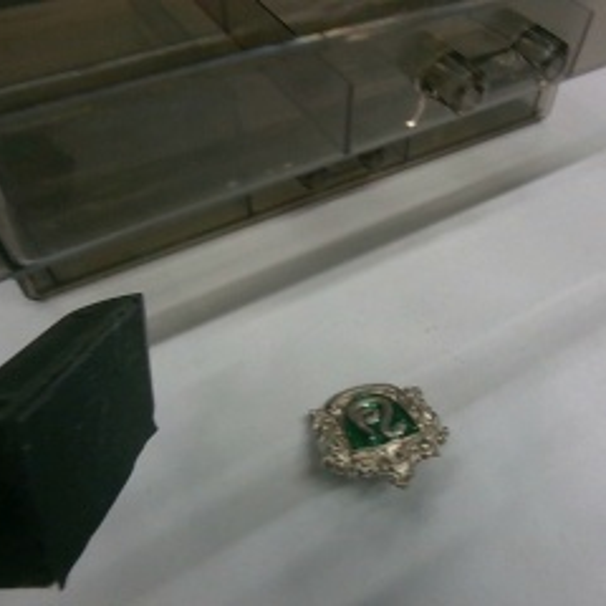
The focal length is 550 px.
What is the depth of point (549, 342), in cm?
18.0
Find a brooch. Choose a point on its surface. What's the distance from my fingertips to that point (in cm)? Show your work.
Where the fingertips would meet: at (380, 339), depth ≈ 11.4 cm
Brooch: at (380, 430), depth ≈ 14.7 cm
Ahead = object depth − fingertip depth = 14.7 − 11.4 = 3.3 cm
Right of the fingertips ≈ 0.3 cm
Down from the fingertips ≈ 2.7 cm
Total distance = √(ahead² + right² + down²) = √(3.3² + 0.3² + 2.7²) = 4.3 cm
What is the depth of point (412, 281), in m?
0.20
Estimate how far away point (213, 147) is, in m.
0.10
